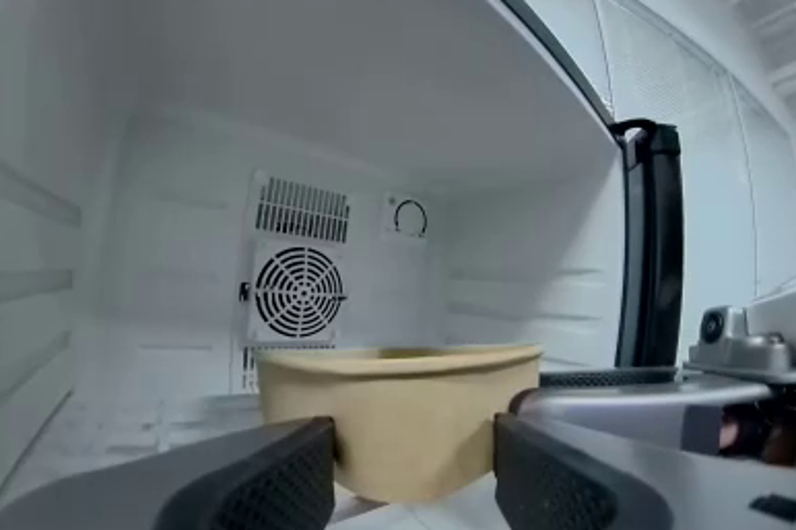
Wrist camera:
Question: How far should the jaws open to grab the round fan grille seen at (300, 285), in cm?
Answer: Approximately 8.1 cm.

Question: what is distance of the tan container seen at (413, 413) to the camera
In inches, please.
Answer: 3.3 in, roughly.

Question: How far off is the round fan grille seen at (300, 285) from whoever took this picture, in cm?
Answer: 26.4 cm, roughly.

